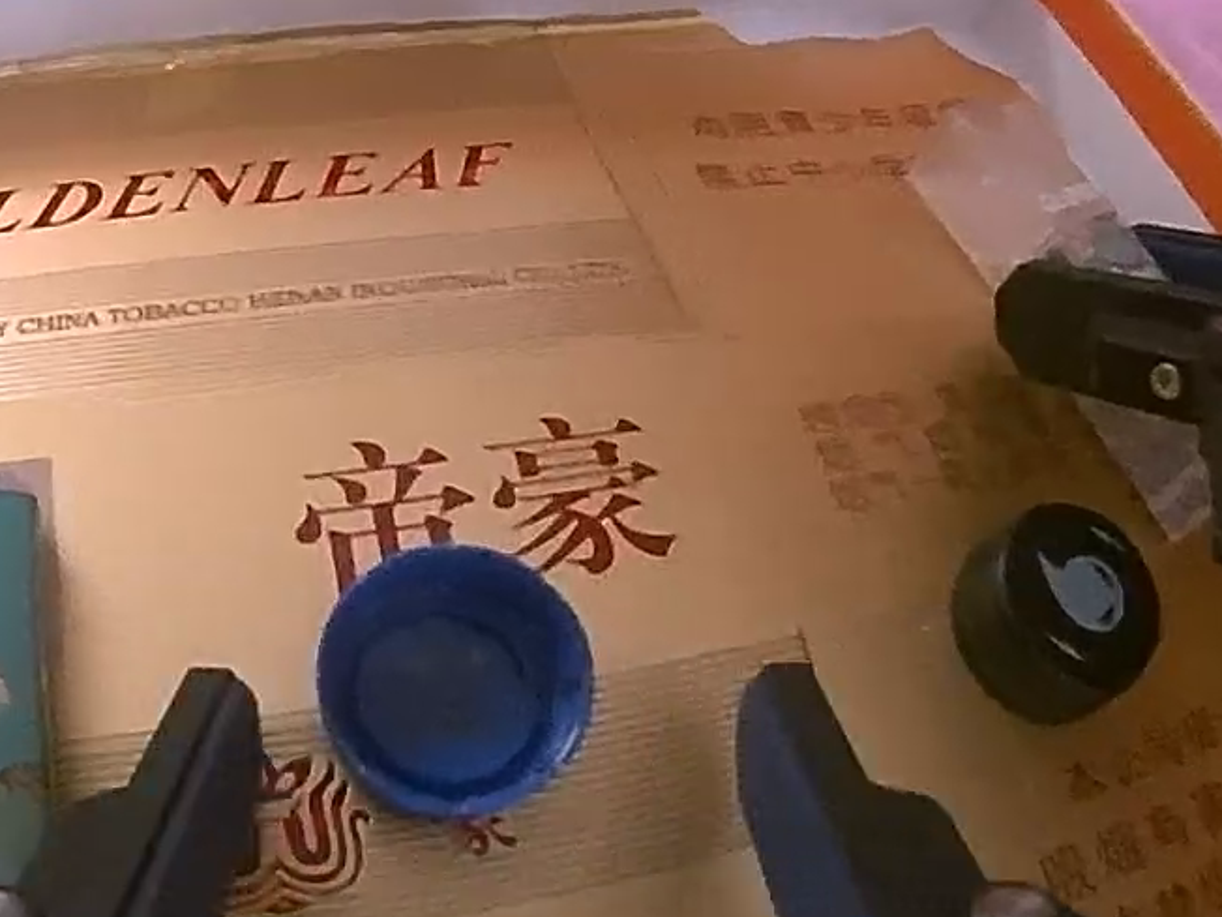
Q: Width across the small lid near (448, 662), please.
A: around 0.030 metres
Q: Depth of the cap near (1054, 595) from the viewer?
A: around 0.139 metres
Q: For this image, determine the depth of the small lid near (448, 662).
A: around 0.125 metres
